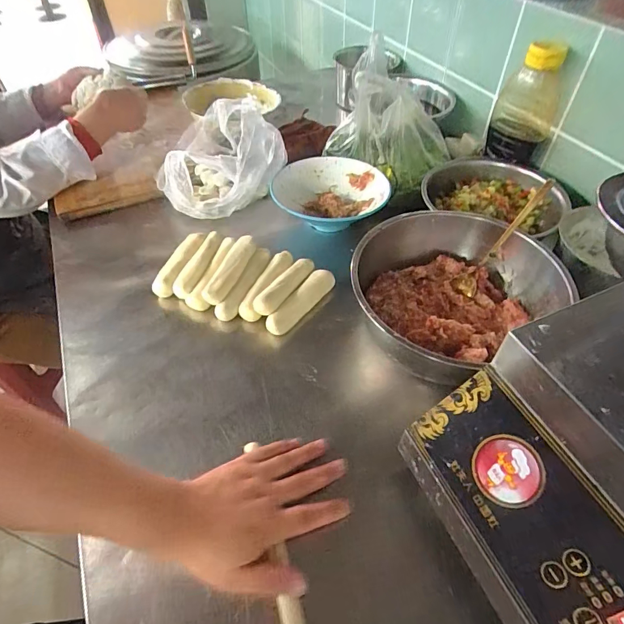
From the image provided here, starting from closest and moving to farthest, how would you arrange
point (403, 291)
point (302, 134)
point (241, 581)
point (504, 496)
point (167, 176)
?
point (504, 496), point (241, 581), point (403, 291), point (167, 176), point (302, 134)

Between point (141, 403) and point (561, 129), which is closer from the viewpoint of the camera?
point (141, 403)

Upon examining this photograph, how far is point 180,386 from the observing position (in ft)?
1.697

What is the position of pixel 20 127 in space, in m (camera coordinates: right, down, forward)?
(-0.733, -0.464, 1.025)

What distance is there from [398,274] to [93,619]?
1.671ft

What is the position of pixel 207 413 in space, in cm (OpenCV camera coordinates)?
(-12.5, 12.1, 48.9)

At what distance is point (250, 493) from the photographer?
1.284 ft

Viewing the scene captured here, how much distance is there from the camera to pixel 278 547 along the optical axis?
0.383m

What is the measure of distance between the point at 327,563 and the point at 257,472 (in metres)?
0.147

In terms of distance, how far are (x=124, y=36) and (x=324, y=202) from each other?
1.044 m

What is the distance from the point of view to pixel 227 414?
0.489 metres

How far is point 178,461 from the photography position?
44.9 cm

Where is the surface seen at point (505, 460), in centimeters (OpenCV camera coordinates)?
(15.5, 12.0, 32.8)

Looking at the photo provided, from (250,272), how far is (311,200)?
212 millimetres

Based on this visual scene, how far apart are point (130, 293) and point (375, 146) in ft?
1.559

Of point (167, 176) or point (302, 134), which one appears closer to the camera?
point (167, 176)

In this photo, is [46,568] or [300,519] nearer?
[300,519]

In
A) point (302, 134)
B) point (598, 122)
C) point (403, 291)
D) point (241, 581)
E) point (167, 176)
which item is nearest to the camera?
point (241, 581)

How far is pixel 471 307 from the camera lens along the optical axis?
1.864ft

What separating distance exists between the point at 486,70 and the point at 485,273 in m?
0.900

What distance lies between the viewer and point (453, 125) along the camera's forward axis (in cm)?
100.6

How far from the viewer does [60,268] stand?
2.186 feet

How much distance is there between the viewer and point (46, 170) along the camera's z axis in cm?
71.3
